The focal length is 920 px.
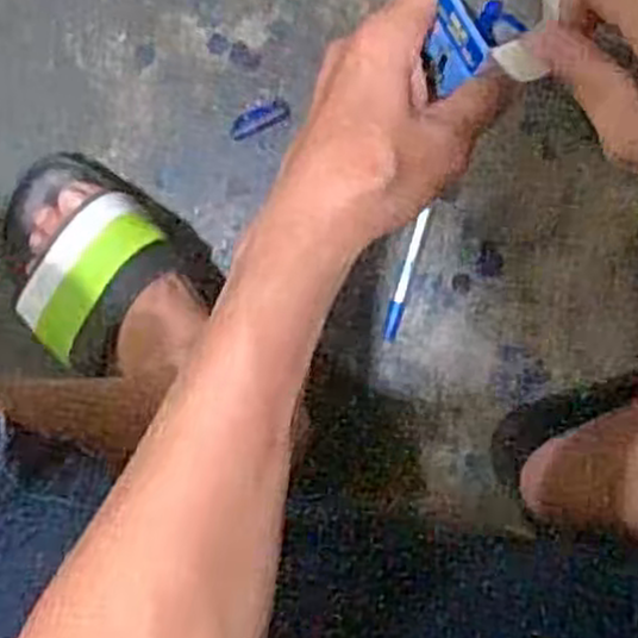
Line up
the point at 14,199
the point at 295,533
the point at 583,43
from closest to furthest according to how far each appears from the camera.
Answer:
the point at 583,43
the point at 295,533
the point at 14,199

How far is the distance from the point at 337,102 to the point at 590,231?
1.096 ft

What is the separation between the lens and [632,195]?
62.8cm

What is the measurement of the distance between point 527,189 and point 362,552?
26.8 centimetres

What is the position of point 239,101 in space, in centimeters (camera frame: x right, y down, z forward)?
(-5.4, -15.1, 63.7)

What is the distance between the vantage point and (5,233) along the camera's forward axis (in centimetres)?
63.7

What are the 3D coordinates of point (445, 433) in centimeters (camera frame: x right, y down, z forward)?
(9.0, 8.0, 64.7)

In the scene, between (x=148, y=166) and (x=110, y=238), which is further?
(x=148, y=166)

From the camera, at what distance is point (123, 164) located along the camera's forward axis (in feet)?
2.10

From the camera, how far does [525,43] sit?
345 mm

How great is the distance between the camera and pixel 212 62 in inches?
25.01

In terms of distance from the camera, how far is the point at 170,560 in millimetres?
317

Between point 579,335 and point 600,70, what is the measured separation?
340 mm

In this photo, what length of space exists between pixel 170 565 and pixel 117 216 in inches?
12.28

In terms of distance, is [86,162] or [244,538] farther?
[86,162]

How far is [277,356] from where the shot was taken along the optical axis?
0.34 metres

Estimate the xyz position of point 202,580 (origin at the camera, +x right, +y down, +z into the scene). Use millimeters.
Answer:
(-37, 86, 323)

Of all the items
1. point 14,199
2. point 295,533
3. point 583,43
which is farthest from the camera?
point 14,199

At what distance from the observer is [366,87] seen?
14.13 inches

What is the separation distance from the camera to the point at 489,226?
25.12 inches

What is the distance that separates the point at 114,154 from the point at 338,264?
336 millimetres

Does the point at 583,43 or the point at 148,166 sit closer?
the point at 583,43

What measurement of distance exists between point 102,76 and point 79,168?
0.07 m
